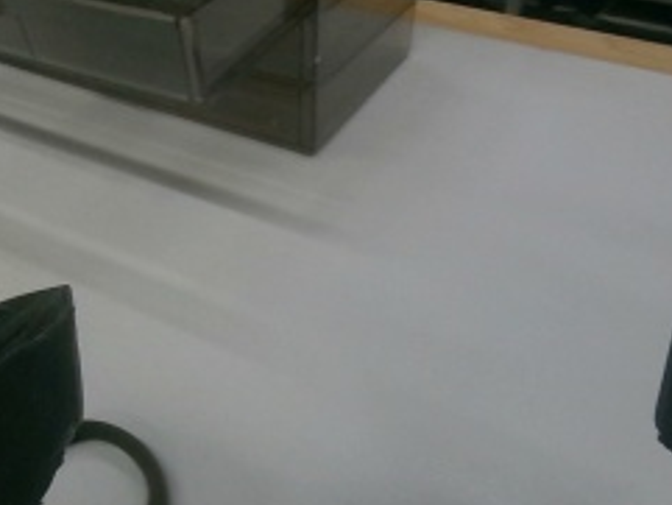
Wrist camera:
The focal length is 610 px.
Please tell me the depth of pixel (177, 333) as seen from the camera. Report lengths in millimeters.
217 millimeters.
Depth to pixel (93, 361), please. Report lengths in millimeters.
206 millimeters.
how far away is pixel (288, 43) from the camera in this shot
Report lengths in millimeters.
267 millimeters.
Quick one: depth of pixel (589, 414)? Report lengths in millimeters.
202 millimeters.
